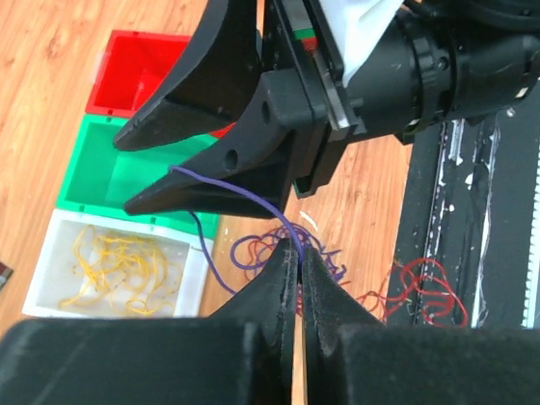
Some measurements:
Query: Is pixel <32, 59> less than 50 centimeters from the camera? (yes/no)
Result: No
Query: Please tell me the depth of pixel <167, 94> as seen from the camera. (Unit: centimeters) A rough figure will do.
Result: Around 19 centimeters
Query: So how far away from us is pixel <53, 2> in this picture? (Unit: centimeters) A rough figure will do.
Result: Around 68 centimeters
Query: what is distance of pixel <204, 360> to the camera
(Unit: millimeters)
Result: Around 33 millimeters
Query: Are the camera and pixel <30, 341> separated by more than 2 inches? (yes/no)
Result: No
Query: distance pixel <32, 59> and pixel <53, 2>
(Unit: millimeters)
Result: Around 102 millimeters
